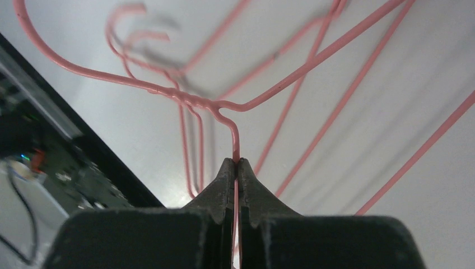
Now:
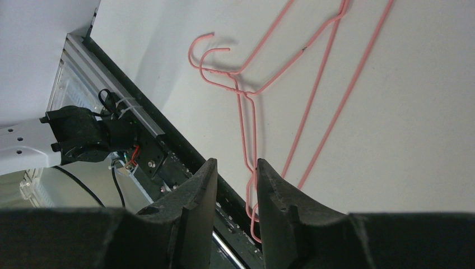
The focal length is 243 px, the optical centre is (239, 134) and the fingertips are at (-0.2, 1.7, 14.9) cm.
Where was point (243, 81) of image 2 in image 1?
[189, 86]
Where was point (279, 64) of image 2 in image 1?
[240, 70]
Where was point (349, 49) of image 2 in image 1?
[338, 67]
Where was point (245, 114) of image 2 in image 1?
[189, 130]
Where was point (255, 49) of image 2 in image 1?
[207, 42]
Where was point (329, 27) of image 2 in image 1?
[314, 30]
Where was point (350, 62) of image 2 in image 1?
[337, 85]
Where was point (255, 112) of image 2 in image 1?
[202, 131]
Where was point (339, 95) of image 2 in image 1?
[316, 126]
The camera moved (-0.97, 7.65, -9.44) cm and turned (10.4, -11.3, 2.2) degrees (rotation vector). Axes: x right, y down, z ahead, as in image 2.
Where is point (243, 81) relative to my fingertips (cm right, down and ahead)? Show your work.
In image 1: (189, 86)
Lens distortion: small
Without the rotation = (189, 86) rotated by (-10.4, 11.3, -2.2) degrees = (237, 132)
Disparity in y = 132 - 81 = 51 px
Pixels from centre = 132 - 134 = -2 px
Depth = (focal length * move down - pixels from centre * move ahead) / disparity = (243 * 7.65 - (-2) * (-9.44)) / 51 = (1858.95 - 18.88) / 51 = 1840.07 / 51 = 36.1 cm
Right of the camera = (x - centre x) * depth / focal length = (243 - 239) * 36.1 / 243 = 0.6 cm
Down from the camera = (y - centre y) * depth / focal length = (81 - 134) * 36.1 / 243 = -7.9 cm
From the fingertips = (right, down, depth) - fingertips = (0.6, -7.9, 36.1) - (-0.2, 1.7, 14.9) = (0.8, -9.6, 21.2) cm
Between the fingers? no
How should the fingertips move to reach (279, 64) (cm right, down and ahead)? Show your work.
In image 1: (240, 70)
Lens distortion: small
Without the rotation = (240, 70) rotated by (-10.4, 11.3, -2.2) degrees = (286, 114)
Disparity in y = 114 - 64 = 50 px
Pixels from centre = 114 - 134 = -20 px
Depth = (focal length * move down - pixels from centre * move ahead) / disparity = (243 * 7.65 - (-20) * (-9.44)) / 50 = (1858.95 - 188.8) / 50 = 1670.15 / 50 = 33.4 cm
Right of the camera ≈ 5.6 cm
Down from the camera ≈ -9.8 cm
From the fingertips = (right, down, depth) - fingertips = (5.6, -9.8, 33.4) - (-0.2, 1.7, 14.9) = (5.8, -11.5, 18.5) cm
Between the fingers? no
